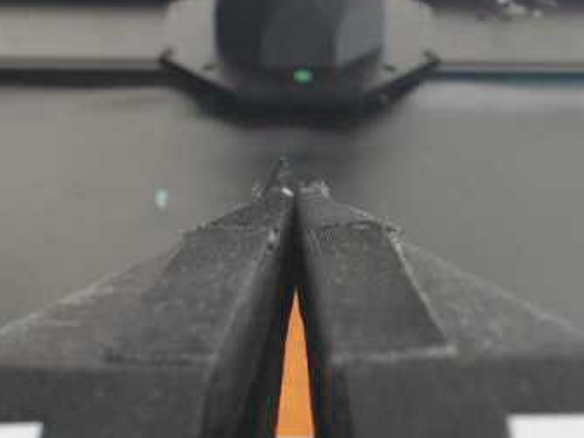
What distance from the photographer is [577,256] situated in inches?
25.44

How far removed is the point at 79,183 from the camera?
0.713 metres

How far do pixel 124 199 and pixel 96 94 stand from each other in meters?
0.152

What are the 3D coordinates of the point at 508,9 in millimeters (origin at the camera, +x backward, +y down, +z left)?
(-969, -186, -192)

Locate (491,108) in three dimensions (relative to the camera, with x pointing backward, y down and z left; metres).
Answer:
(-0.807, -0.081, -0.146)

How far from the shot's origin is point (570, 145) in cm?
76.0

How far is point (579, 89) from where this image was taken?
0.834 meters

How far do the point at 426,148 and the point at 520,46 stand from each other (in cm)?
20.4

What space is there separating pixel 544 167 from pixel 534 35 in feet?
0.752

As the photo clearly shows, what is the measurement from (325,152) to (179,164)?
99 mm

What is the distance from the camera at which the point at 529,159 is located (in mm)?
743

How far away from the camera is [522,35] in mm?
925

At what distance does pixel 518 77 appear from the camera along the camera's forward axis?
0.850m

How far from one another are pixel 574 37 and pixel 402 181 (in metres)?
0.294

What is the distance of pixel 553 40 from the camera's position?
0.918 m

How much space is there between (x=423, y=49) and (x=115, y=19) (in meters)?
0.279

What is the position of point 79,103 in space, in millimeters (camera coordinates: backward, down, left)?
(-810, -85, 156)

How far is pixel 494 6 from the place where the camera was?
976 millimetres
